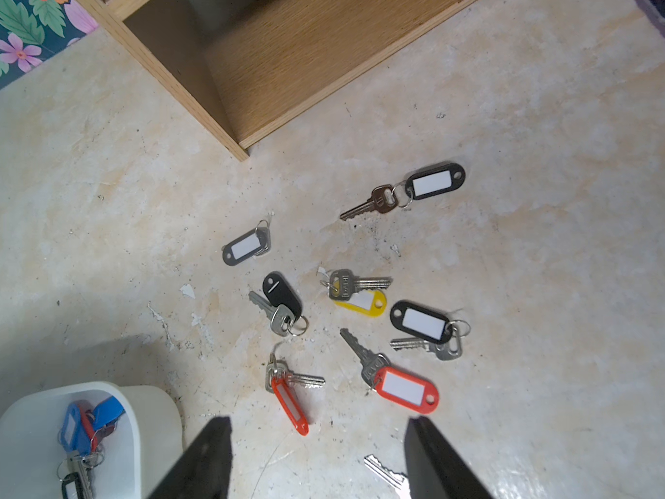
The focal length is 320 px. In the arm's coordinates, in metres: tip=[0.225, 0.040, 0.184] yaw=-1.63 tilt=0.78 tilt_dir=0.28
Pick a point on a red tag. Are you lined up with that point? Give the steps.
Red tag: pixel (398, 386)
Where the gripper would land, going straight down: (380, 379)
Error right in the picture ≈ 0.012 m
Error up in the picture ≈ -0.004 m
Picture right, in the arm's axes = (cos(yaw), sin(yaw)) = (cos(-1.63), sin(-1.63)) = (-0.059, -0.998)
Picture up, in the arm's axes = (-sin(yaw), cos(yaw)) = (0.998, -0.059)
Move = error right × picture right + error up × picture up = 0.012 × (-0.059, -0.998) + (-0.004) × (0.998, -0.059) = (-0.005, -0.012) m
Goal = tip + move = (0.225, 0.040) + (-0.005, -0.012) = (0.220, 0.028) m
Length of the move = √((-0.005)² + (-0.012)²) = 0.013 m
Lined up (within 0.02 m)? 0.013 < 0.02, so yes
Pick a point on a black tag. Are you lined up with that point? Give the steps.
Black tag: pixel (276, 288)
Where the gripper would land, going straight down: (380, 379)
Error right in the picture ≈ -0.091 m
Error up in the picture ≈ 0.071 m
Picture right, in the arm's axes = (cos(yaw), sin(yaw)) = (cos(-1.63), sin(-1.63)) = (-0.059, -0.998)
Picture up, in the arm's axes = (-sin(yaw), cos(yaw)) = (0.998, -0.059)
Move = error right × picture right + error up × picture up = -0.091 × (-0.059, -0.998) + 0.071 × (0.998, -0.059) = (0.076, 0.087) m
Goal = tip + move = (0.225, 0.040) + (0.076, 0.087) = (0.301, 0.127) m
Length of the move = √(0.076² + 0.087²) = 0.116 m
Lined up (within 0.02 m)? 0.116 ≥ 0.02, so no
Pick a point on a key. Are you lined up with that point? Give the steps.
Key: pixel (382, 201)
Where the gripper would land, going straight down: (380, 379)
Error right in the picture ≈ 0.008 m
Error up in the picture ≈ 0.140 m
Picture right, in the arm's axes = (cos(yaw), sin(yaw)) = (cos(-1.63), sin(-1.63)) = (-0.059, -0.998)
Picture up, in the arm's axes = (-sin(yaw), cos(yaw)) = (0.998, -0.059)
Move = error right × picture right + error up × picture up = 0.008 × (-0.059, -0.998) + 0.140 × (0.998, -0.059) = (0.139, -0.016) m
Goal = tip + move = (0.225, 0.040) + (0.139, -0.016) = (0.364, 0.024) m
Length of the move = √(0.139² + (-0.016)²) = 0.140 m
Lined up (within 0.02 m)? 0.140 ≥ 0.02, so no
